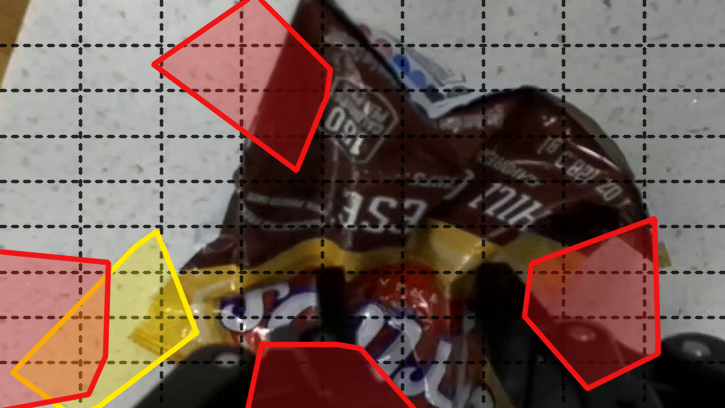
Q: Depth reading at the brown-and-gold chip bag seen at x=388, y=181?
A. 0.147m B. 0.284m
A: A
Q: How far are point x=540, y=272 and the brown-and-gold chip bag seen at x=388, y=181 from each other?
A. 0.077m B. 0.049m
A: B
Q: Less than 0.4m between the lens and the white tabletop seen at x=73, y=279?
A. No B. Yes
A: B
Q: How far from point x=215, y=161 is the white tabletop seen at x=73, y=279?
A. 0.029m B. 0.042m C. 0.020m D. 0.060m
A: D
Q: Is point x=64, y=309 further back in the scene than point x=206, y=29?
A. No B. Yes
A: B
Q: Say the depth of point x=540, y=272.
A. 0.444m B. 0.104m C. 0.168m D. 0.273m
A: C
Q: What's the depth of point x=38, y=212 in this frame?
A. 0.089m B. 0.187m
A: B
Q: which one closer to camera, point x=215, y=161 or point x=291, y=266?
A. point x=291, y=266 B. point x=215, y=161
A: A
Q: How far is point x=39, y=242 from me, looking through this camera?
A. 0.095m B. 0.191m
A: B
